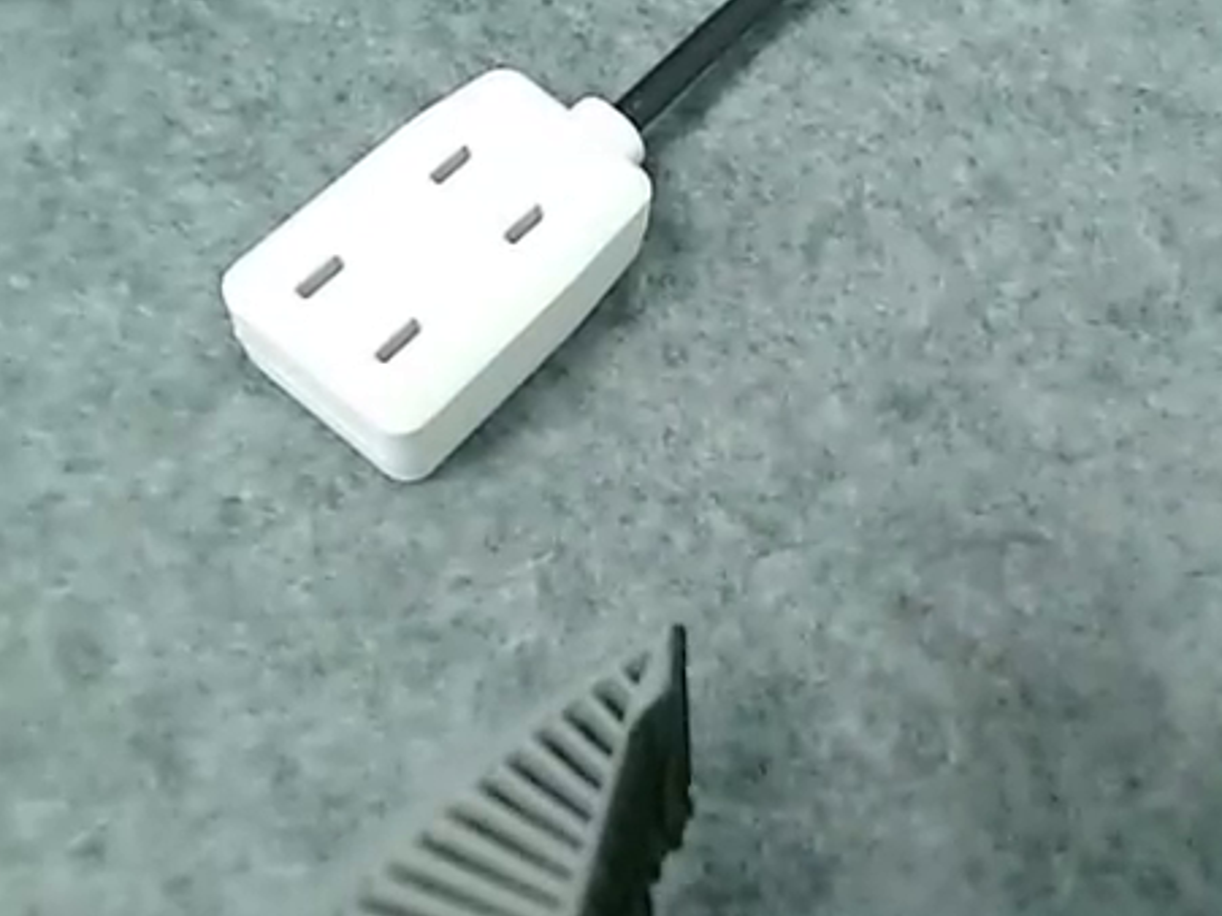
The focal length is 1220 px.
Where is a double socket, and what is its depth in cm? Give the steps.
Pixel: (443, 261)
Edge pixels: (302, 399), (601, 100)
Size in the image = sqrt((601 - 302)^2 + (399 - 100)^2) = 423 px
True size ≈ 4.7 cm
Distance from the camera = focal length * true size / size in the image = 1220 * 4.7 / 423 = 13.6 cm
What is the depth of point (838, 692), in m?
0.141
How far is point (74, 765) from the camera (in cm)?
12.2
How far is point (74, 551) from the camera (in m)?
0.126
